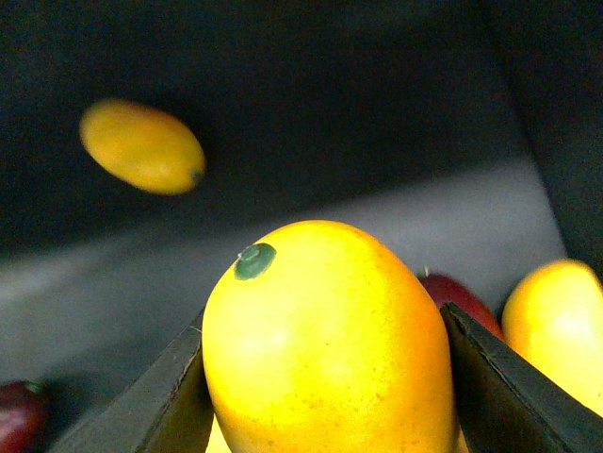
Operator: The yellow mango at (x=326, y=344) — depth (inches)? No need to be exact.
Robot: I'd say 3 inches.
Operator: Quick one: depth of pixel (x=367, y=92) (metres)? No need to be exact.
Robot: I'd say 0.30 metres.
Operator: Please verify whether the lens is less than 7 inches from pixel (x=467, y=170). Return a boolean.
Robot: False
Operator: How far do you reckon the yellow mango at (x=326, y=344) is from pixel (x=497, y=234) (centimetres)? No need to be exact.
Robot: It's about 23 centimetres.
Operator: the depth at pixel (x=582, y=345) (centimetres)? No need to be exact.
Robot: Pixel (x=582, y=345) sits about 20 centimetres away.
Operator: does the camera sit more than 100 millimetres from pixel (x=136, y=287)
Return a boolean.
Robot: True
